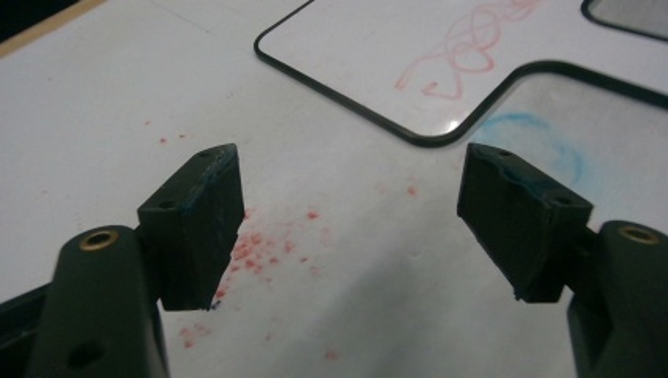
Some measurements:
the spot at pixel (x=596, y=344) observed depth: 6.4 centimetres
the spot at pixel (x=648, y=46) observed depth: 16.8 centimetres
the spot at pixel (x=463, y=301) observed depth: 12.3 centimetres
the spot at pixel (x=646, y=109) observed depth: 15.3 centimetres
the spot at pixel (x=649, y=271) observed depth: 6.2 centimetres
